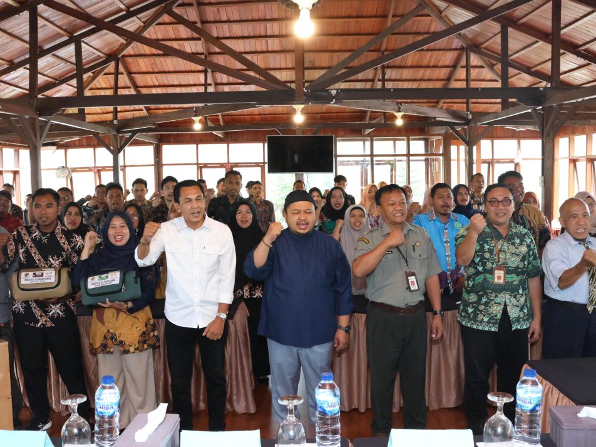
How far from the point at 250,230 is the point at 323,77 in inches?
172

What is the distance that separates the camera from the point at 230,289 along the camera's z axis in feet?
9.04

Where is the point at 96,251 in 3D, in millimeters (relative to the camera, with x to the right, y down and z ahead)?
(-1189, 168, 2952)

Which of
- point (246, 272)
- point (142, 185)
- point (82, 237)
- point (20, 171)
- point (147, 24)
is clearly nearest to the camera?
point (246, 272)

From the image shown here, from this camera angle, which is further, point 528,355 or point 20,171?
point 20,171

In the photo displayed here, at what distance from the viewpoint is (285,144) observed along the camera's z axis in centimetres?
1062

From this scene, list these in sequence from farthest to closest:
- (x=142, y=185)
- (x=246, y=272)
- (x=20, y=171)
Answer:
(x=20, y=171) > (x=142, y=185) > (x=246, y=272)

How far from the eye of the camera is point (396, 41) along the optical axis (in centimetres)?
1022

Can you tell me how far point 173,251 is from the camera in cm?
270

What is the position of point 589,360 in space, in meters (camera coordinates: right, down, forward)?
(1.18, 0.55, 2.04)

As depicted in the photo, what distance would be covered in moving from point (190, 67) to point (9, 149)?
6.04 m

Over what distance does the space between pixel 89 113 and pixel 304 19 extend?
10.8 meters

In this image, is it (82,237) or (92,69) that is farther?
(92,69)

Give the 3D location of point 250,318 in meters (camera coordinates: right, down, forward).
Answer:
(-0.35, 0.69, 3.67)

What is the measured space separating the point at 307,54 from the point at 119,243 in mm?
8348

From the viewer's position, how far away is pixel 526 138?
14752mm

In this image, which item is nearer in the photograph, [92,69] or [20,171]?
[92,69]

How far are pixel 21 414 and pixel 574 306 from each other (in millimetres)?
3571

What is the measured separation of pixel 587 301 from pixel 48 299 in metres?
3.01

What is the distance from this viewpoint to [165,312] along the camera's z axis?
2.75m

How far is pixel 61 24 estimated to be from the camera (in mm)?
8064

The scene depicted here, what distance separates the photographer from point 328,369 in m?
2.65

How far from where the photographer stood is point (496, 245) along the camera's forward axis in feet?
8.81
